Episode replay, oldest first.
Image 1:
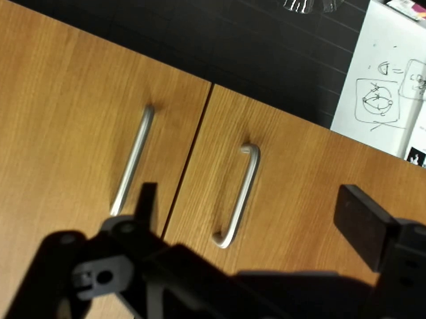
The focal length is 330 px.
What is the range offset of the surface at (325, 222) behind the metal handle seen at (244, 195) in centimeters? 6.4 cm
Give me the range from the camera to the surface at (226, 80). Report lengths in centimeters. 66.7 cm
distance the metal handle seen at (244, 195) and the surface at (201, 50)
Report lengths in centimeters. 43.5 cm
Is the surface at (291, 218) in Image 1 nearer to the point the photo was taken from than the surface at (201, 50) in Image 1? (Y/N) Y
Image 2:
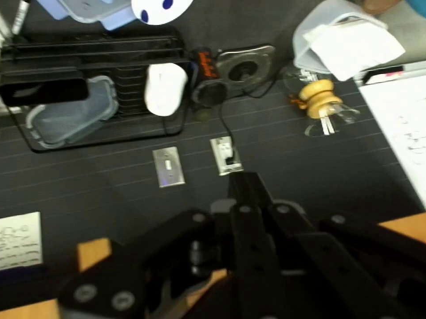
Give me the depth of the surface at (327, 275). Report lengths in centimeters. 8.7 cm
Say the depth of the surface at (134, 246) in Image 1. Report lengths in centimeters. 10.2 cm
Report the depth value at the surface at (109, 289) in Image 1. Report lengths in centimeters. 11.1 cm
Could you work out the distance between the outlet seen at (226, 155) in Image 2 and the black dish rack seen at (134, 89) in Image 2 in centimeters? 31.3 cm
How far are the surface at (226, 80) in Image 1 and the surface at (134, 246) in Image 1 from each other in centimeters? 59.8 cm
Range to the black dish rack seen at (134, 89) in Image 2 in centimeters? 79.9 cm
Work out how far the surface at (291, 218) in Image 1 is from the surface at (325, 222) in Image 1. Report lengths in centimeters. 4.1 cm
